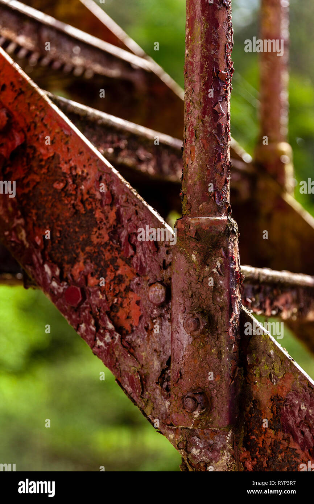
* **object length the riveted joint plate:** 230 millimeters.
* **the riveted joint plate breadth:** 72 millimeters.
